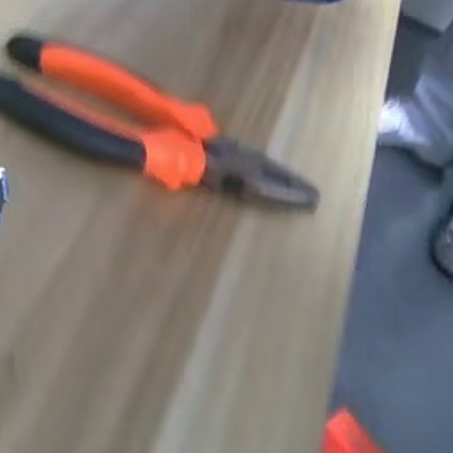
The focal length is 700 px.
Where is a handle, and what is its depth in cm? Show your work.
Position in the image: (80, 68)
Endpoints: (12, 38), (216, 131)
Span in pixels = sqrt((216 - 12)**2 + (131 - 38)**2) = 224 px
Actual span ~ 10.6 cm
Distance from the camera = focal length * actual span / span in pixels = 700 * 10.6 / 224 = 33.1 cm
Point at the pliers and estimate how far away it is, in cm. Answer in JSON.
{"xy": [177, 145], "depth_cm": 30.1}
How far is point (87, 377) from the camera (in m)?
0.23
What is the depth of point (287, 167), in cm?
34.0
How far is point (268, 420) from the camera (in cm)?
24.2
